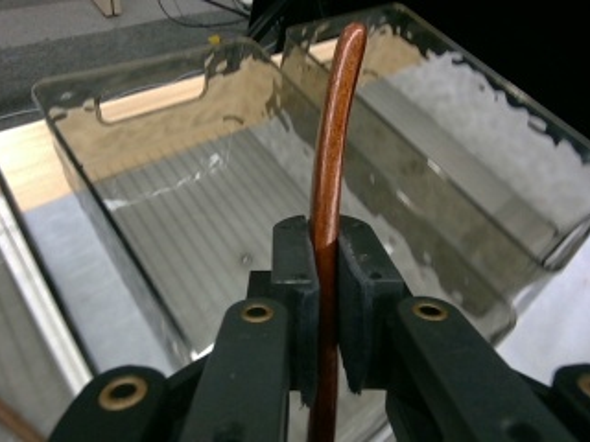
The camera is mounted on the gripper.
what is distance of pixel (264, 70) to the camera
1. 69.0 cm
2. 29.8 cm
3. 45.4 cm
2. 29.8 cm
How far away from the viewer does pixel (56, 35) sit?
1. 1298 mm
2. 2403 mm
1. 1298 mm
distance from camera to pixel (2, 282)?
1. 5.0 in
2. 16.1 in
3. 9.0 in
3. 9.0 in
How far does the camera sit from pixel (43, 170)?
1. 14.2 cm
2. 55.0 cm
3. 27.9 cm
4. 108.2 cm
3. 27.9 cm
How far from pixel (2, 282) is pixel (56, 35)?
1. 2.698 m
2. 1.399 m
2. 1.399 m
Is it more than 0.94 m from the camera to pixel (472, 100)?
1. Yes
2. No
2. No
